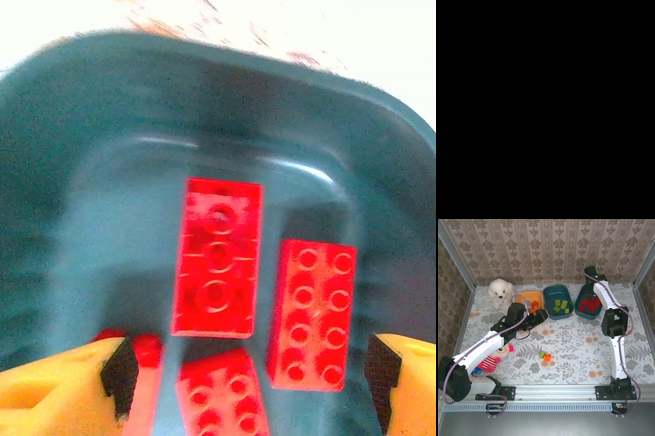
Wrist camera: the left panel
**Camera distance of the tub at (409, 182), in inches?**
5 inches

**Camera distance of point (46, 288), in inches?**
6 inches

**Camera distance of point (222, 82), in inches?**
5 inches

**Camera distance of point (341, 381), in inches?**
6 inches

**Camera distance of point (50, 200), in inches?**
6 inches

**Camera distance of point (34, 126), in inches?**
5 inches

